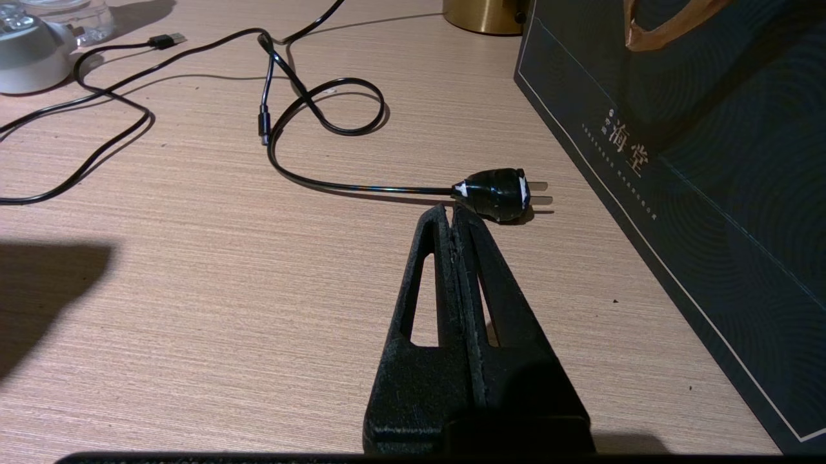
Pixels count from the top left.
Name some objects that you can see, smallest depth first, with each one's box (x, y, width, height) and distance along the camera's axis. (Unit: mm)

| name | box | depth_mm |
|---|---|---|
| dark paper bag | [515, 0, 311, 453] | 188 |
| black power plug | [451, 168, 101, 54] | 248 |
| black USB cable | [0, 0, 552, 222] | 248 |
| white plastic device | [0, 0, 77, 94] | 328 |

